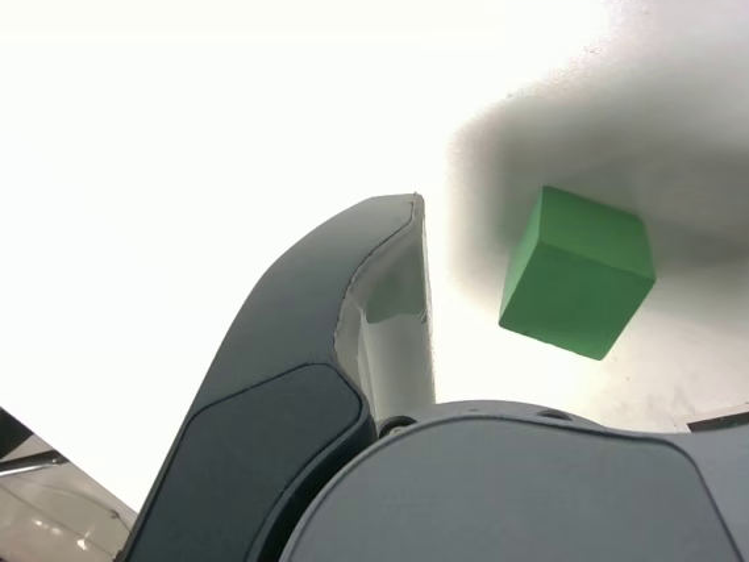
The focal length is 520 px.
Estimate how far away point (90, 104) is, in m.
0.224
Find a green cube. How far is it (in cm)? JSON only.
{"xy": [578, 271], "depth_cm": 16.7}
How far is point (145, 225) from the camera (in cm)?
25.8
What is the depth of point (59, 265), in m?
0.292
